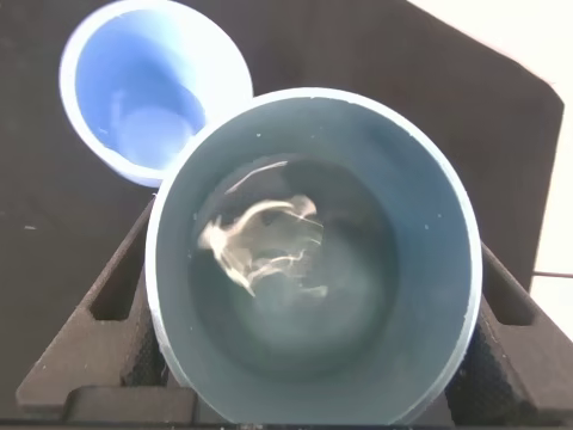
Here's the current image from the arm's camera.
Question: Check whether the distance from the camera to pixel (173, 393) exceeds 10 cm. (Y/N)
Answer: N.

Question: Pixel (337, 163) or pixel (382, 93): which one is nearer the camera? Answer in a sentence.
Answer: Pretty sure it's pixel (337, 163).

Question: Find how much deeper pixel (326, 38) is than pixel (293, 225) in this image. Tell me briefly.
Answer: 18.8 cm more distance.

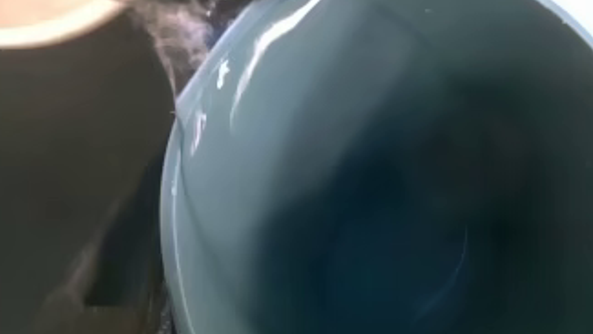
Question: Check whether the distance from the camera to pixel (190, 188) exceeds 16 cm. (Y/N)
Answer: N.

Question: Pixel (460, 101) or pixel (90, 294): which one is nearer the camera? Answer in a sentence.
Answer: Pretty sure it's pixel (90, 294).

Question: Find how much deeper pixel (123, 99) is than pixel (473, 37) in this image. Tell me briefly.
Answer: 19.4 cm more distance.

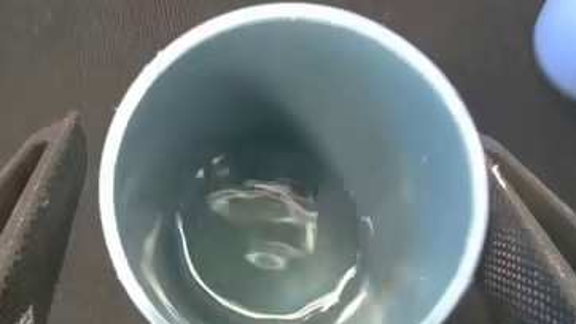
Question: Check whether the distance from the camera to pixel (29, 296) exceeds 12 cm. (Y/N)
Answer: N.

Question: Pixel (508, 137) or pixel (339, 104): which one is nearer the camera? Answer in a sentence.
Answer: Pretty sure it's pixel (339, 104).

